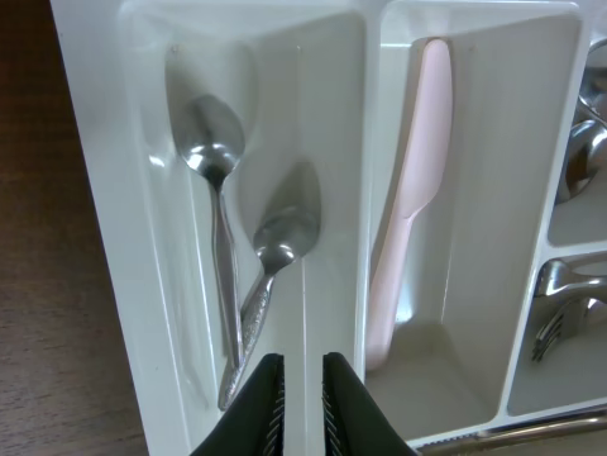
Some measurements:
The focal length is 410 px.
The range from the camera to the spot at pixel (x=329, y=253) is nineteen centimetres.
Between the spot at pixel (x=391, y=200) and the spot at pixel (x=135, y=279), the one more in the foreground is the spot at pixel (x=135, y=279).
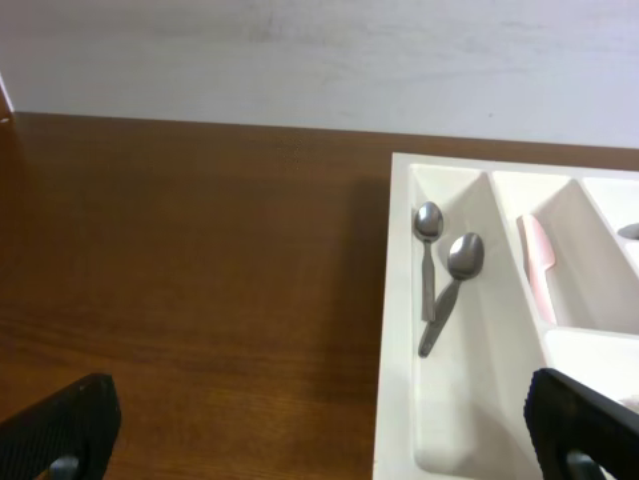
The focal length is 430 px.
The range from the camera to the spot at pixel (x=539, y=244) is thirty-nine centimetres.
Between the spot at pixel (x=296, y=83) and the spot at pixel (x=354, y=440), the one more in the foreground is the spot at pixel (x=354, y=440).
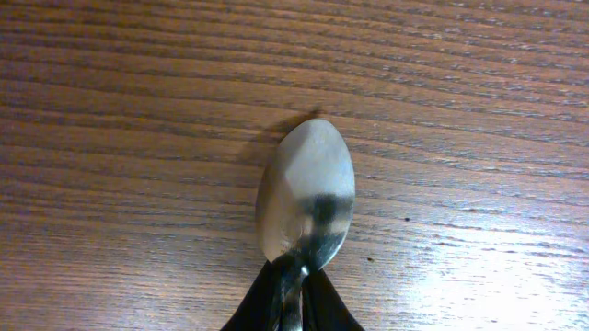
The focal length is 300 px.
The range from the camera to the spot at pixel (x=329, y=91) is eight centimetres.
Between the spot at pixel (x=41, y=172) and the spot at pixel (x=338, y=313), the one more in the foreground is the spot at pixel (x=338, y=313).
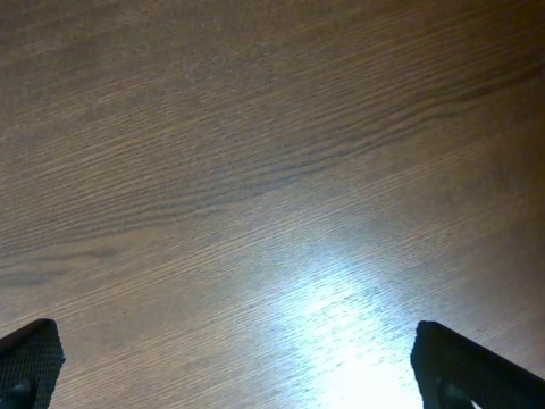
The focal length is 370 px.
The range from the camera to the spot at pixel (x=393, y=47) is twenty-seven centimetres.
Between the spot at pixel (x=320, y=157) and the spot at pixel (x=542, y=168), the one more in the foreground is the spot at pixel (x=320, y=157).
